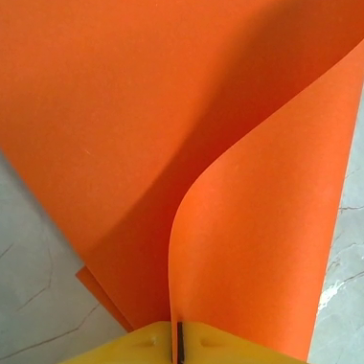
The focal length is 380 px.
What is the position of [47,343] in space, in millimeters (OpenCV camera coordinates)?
(-29, 35, 79)

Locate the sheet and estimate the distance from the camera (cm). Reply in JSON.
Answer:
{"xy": [162, 112], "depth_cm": 8.3}

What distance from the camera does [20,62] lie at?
6.9 cm

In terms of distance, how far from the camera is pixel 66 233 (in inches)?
3.08

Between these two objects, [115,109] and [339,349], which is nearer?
[115,109]

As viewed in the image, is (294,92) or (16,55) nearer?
(16,55)

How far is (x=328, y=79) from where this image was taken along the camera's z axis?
102mm

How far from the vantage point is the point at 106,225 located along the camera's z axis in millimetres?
80

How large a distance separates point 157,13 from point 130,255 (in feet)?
0.173

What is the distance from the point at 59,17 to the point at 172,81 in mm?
26

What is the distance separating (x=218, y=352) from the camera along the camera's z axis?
0.234 ft

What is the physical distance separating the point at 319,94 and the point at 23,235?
0.081 metres

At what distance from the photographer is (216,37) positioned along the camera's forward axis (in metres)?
0.089

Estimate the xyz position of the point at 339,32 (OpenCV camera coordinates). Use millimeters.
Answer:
(43, -41, 105)

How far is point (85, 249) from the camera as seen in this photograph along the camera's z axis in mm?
80

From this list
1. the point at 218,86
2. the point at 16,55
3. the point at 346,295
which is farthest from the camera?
the point at 346,295

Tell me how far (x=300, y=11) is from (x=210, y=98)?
0.036 m

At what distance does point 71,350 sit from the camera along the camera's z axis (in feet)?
0.268
